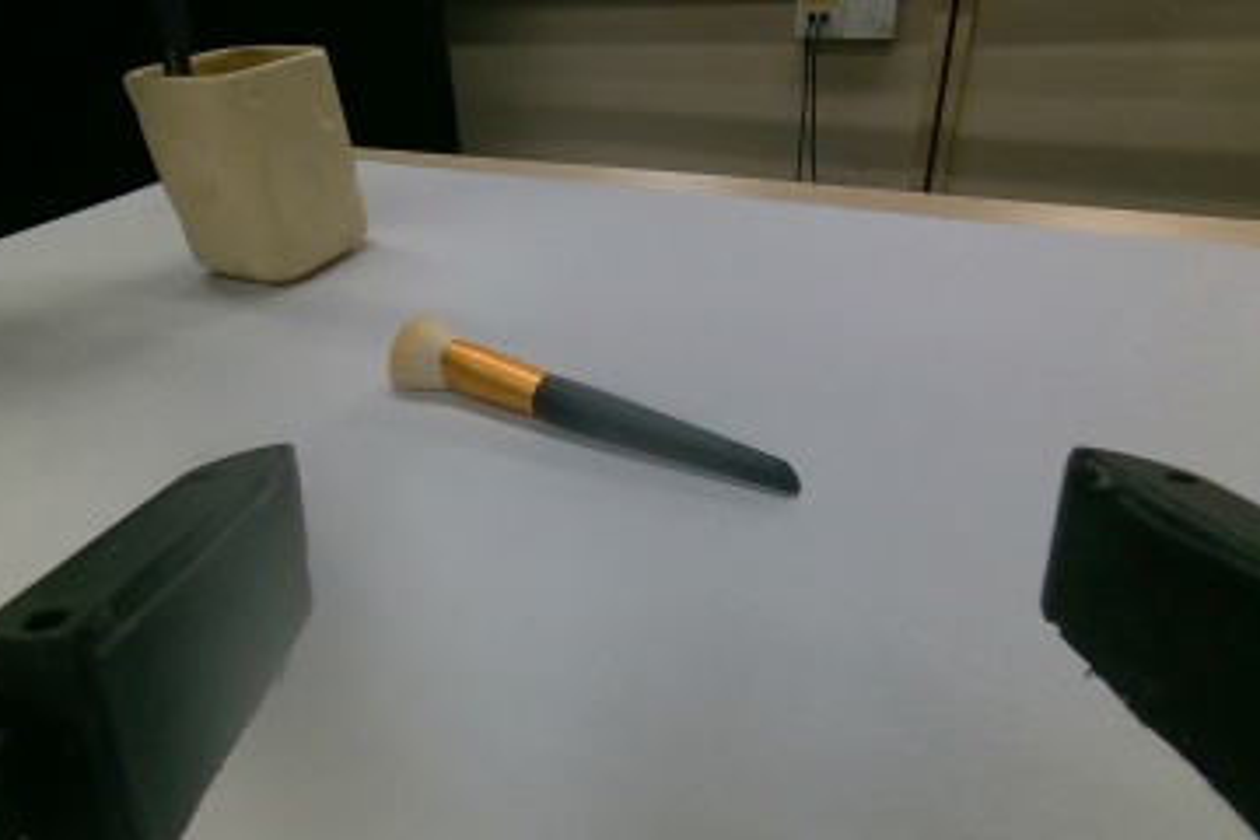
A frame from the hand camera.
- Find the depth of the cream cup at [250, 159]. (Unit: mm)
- 374 mm
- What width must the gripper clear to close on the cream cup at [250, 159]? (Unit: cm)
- 9.7 cm
